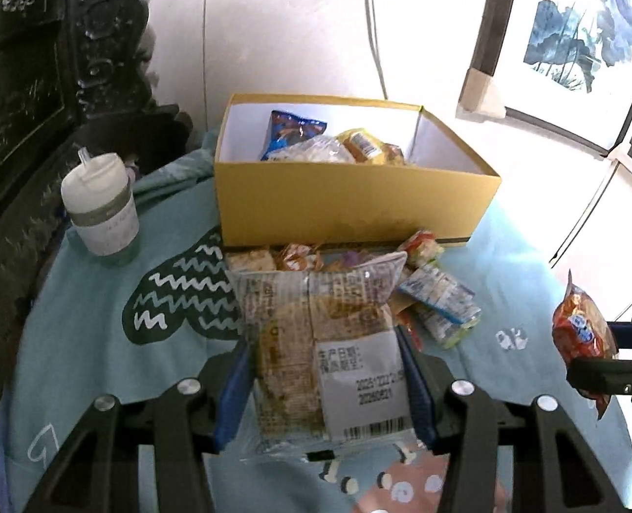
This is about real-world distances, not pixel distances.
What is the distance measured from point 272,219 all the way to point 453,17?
18.85 inches

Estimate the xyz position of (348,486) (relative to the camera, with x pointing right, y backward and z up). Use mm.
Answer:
(24, -182, -178)

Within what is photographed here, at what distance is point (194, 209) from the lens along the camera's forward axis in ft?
1.24

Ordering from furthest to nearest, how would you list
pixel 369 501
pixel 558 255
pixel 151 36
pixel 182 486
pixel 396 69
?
pixel 558 255, pixel 396 69, pixel 151 36, pixel 369 501, pixel 182 486

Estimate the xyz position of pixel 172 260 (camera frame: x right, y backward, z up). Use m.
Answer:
(-0.166, -0.320, -0.005)

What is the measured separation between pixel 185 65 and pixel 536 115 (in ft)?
2.34

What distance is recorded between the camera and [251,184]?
26.7 cm

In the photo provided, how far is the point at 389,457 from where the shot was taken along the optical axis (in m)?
0.20

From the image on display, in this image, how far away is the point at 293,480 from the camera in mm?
183

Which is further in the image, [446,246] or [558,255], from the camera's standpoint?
[558,255]

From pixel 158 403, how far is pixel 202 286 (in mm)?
252

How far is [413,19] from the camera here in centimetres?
36.8

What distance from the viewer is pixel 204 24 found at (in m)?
0.34

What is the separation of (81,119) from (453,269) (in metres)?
0.59

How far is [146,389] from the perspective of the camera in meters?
0.22

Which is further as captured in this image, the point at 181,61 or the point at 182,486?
the point at 181,61

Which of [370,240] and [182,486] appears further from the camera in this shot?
[370,240]

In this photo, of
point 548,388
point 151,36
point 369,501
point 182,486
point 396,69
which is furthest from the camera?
point 396,69

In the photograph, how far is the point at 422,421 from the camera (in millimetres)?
71

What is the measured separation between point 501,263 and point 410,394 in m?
0.37

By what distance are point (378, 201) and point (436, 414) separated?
0.26m

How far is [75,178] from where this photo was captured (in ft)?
0.74

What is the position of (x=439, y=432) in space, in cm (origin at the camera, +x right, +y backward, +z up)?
(3.0, -6.0, -4.3)
